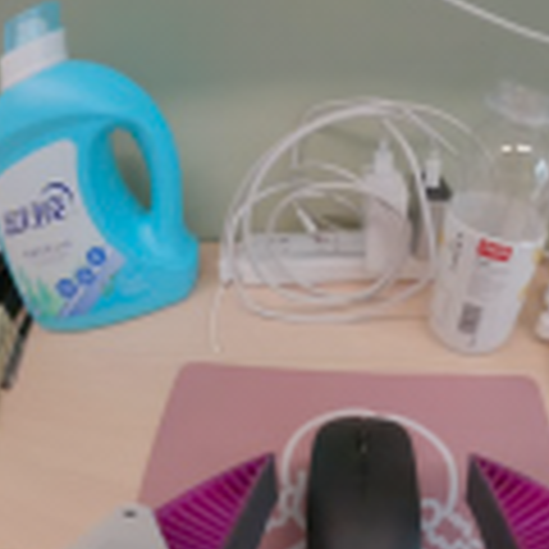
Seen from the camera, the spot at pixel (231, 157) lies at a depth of 0.356 m.
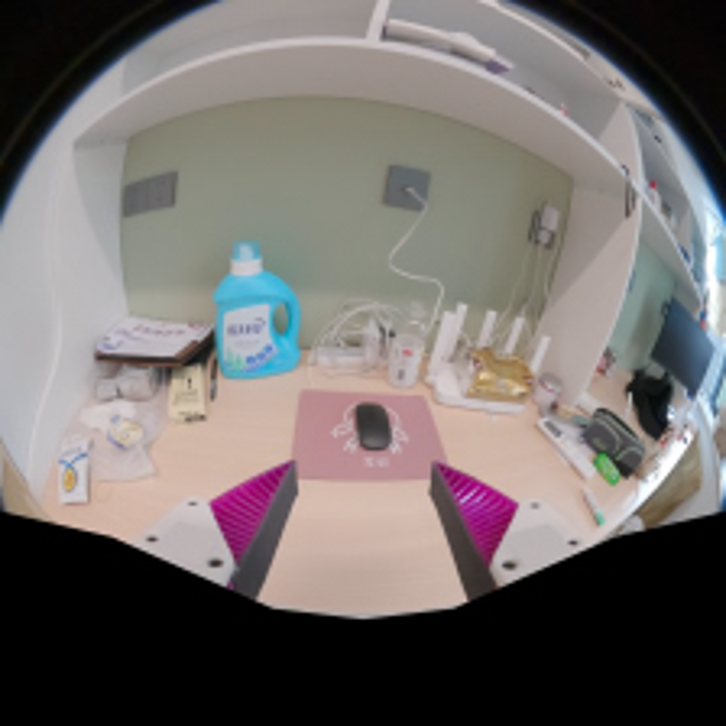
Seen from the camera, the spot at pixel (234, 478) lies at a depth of 0.373 m.
